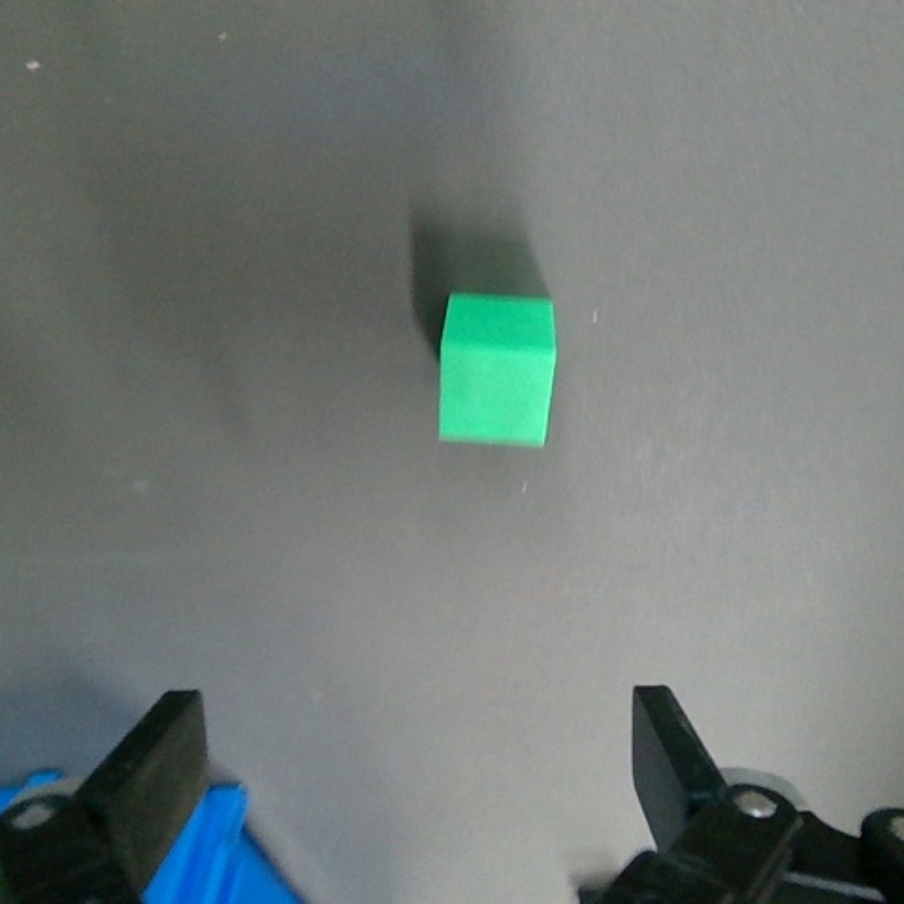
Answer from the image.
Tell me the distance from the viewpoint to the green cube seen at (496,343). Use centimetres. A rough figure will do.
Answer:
23 centimetres from the camera.
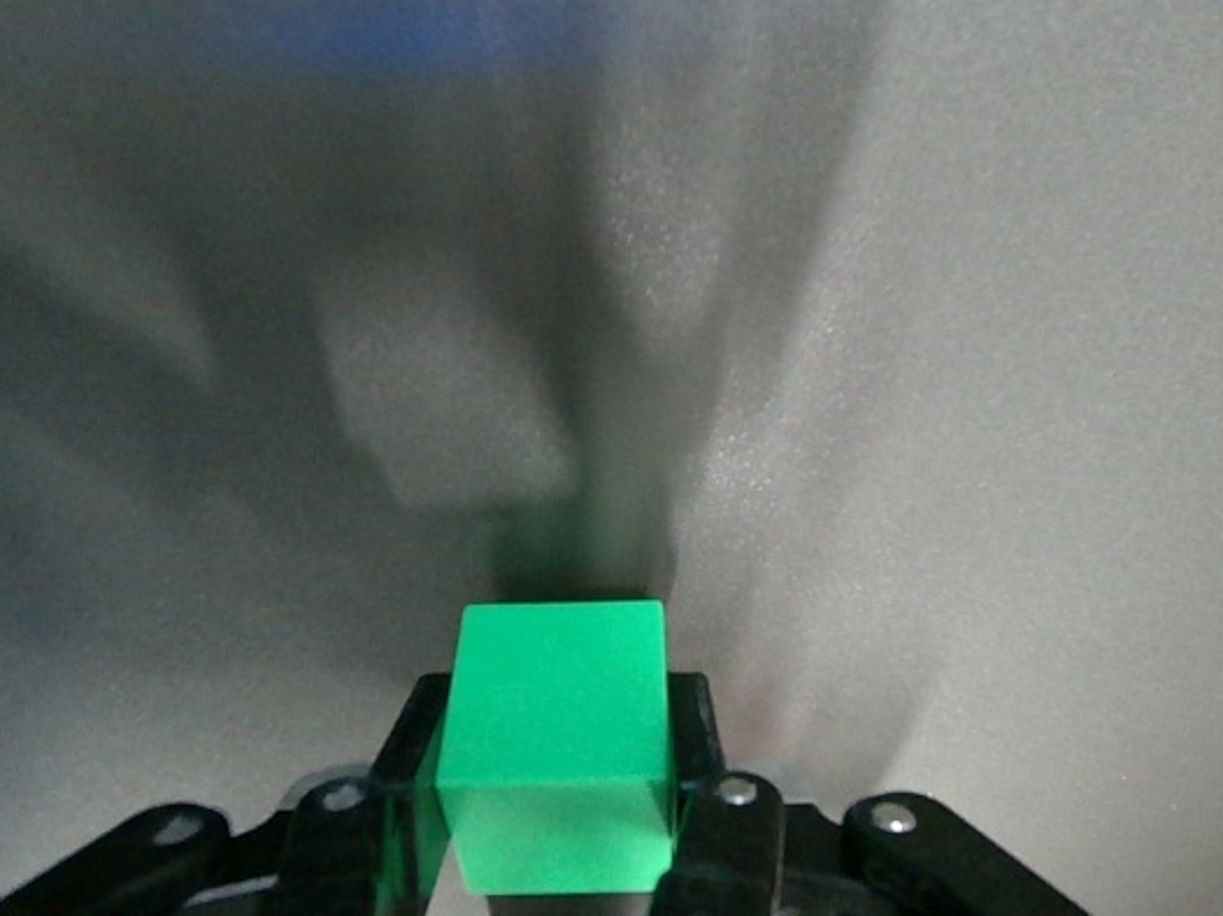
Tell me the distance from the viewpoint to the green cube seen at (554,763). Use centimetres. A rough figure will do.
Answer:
13 centimetres from the camera.
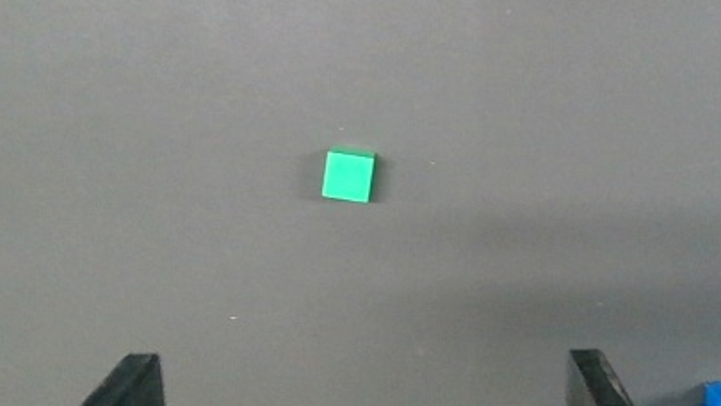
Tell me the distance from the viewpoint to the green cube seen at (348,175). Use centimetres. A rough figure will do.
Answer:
55 centimetres from the camera.
